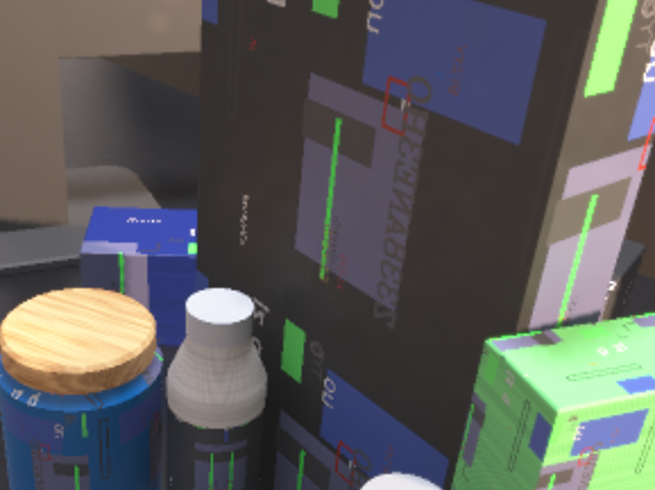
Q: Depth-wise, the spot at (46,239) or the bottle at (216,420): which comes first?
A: The bottle at (216,420) is closer to the camera.
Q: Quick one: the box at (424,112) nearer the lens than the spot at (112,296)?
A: Yes
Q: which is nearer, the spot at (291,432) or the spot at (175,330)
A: The spot at (291,432), by the look of it.
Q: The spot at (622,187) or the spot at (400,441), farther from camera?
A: The spot at (400,441), I'd say.
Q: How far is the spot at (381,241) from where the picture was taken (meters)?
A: About 0.331 m from the camera.
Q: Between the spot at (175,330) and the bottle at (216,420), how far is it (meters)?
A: Straight line: 0.190 m.
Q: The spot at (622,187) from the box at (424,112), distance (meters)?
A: ~0.070 m
